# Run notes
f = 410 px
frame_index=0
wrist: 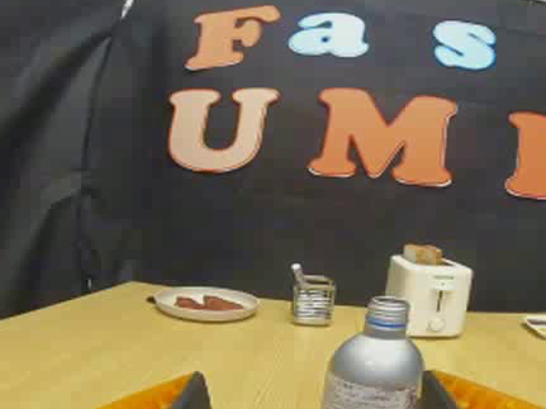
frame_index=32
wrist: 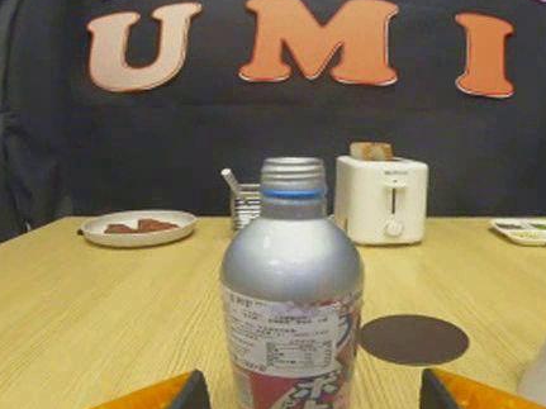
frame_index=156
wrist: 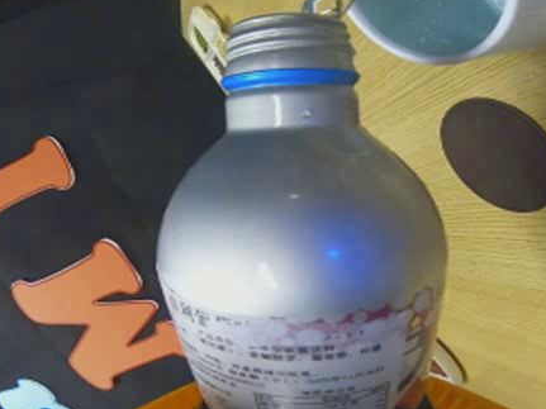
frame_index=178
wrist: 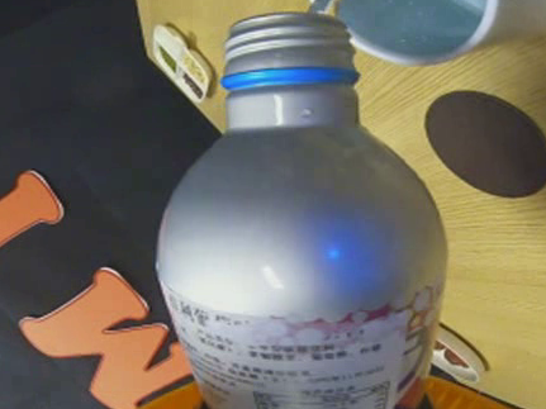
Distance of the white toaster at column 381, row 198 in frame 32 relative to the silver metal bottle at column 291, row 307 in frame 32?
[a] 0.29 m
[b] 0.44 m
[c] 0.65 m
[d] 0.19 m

b

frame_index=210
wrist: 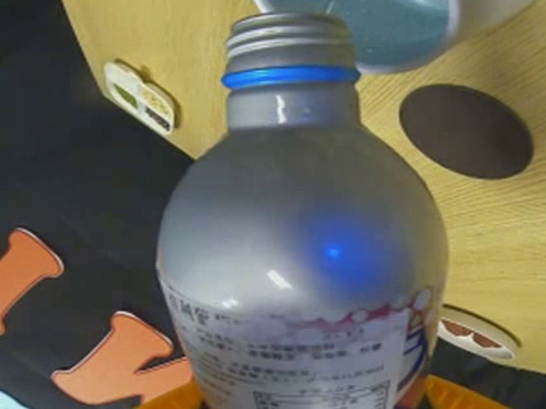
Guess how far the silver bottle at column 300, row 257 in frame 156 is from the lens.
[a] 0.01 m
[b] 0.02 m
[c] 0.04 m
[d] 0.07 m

d

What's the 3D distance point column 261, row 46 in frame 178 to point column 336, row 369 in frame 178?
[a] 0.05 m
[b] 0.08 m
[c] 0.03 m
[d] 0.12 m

b

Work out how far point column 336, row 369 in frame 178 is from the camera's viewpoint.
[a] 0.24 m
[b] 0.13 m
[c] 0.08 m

c

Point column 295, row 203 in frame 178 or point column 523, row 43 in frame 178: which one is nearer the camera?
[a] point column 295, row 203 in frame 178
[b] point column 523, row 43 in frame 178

a

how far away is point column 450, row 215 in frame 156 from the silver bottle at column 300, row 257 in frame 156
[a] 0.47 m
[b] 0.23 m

b

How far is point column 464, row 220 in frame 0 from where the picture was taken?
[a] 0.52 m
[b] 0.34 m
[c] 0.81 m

c

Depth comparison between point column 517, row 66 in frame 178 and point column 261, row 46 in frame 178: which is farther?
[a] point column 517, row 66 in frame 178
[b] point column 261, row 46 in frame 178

a

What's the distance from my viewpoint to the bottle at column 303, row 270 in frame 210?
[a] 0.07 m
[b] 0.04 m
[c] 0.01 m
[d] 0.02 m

a

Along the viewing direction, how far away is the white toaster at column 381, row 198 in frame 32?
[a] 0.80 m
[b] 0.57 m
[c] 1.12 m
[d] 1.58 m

b

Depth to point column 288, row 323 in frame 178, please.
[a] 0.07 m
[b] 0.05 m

a

